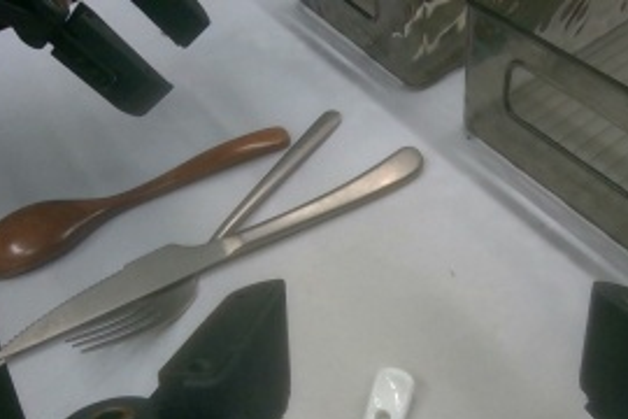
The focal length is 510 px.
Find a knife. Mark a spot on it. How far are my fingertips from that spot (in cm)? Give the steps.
Where the fingertips would meet: pixel (430, 309), depth ≈ 11.2 cm
Knife: pixel (175, 261), depth ≈ 25.4 cm
Forward = object depth - fingertip depth = 25.4 - 11.2 = 14.2 cm
Right of the fingertips ≈ -11.7 cm
Down from the fingertips ≈ -1.6 cm
Distance = √(forward² + right² + down²) = √(14.2² + (-11.7)² + (-1.6)²) = 18.5 cm
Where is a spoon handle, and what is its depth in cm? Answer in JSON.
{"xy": [238, 150], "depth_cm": 28.9}
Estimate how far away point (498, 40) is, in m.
0.23
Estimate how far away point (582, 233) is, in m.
0.25
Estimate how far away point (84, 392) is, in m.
0.23
